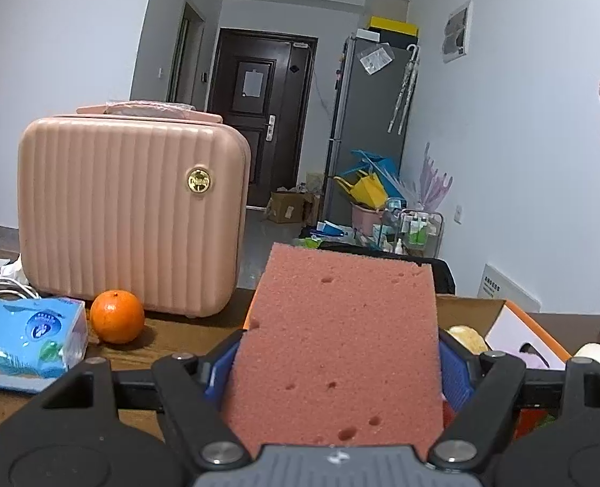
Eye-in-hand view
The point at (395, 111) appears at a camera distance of 2.91 m.
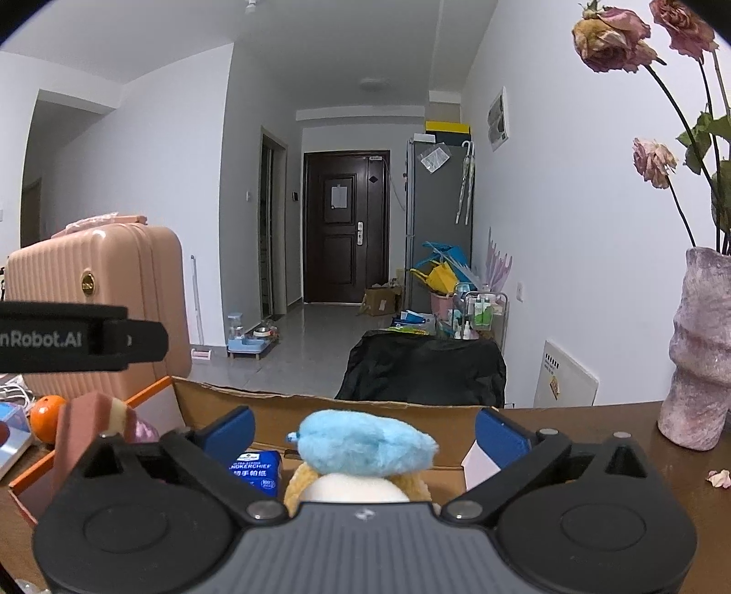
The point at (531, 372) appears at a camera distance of 1.39 m.
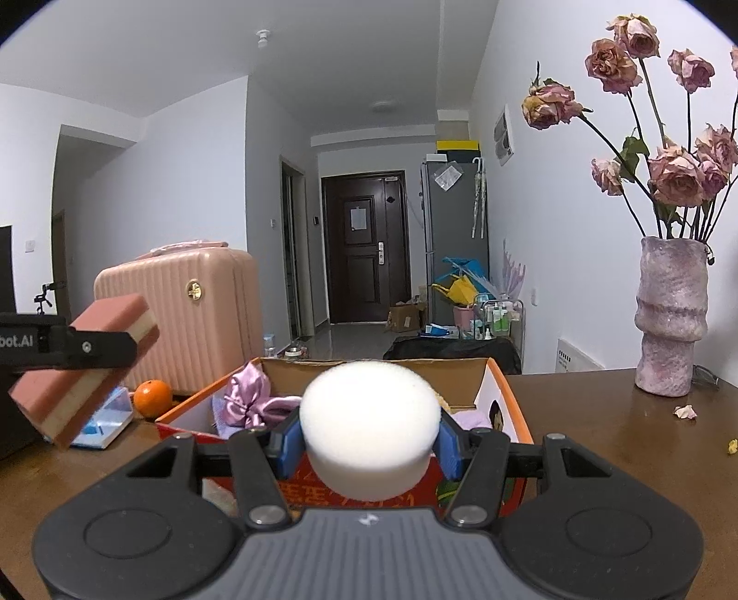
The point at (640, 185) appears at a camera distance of 0.32 m.
